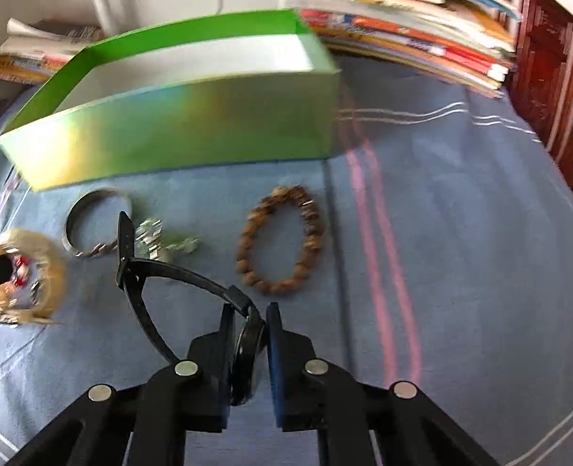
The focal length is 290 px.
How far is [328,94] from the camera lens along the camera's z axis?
0.552 ft

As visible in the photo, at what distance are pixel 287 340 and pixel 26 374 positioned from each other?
0.572 ft

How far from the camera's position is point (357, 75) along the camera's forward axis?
0.293 m

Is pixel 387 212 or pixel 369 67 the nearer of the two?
pixel 387 212

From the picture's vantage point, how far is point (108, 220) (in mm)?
183

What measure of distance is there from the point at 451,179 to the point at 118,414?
25.4 cm

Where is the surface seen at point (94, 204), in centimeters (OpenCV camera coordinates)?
(-15.1, -2.4, 19.2)

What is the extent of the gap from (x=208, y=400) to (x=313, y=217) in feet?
0.429

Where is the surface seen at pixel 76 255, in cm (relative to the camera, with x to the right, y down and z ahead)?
(-14.7, 1.5, 16.4)

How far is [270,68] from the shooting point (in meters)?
0.325

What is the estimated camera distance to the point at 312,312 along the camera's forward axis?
0.150 metres

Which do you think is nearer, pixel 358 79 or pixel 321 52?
pixel 321 52

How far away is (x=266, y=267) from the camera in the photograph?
165 millimetres

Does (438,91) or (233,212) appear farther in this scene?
(438,91)

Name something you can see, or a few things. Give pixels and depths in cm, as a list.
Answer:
- green box (186, 136): 18.4 cm
- black watch (162, 272): 12.2 cm

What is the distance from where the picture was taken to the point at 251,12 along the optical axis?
26.6 cm

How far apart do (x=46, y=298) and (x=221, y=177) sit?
14.6 centimetres

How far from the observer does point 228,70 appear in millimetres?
323
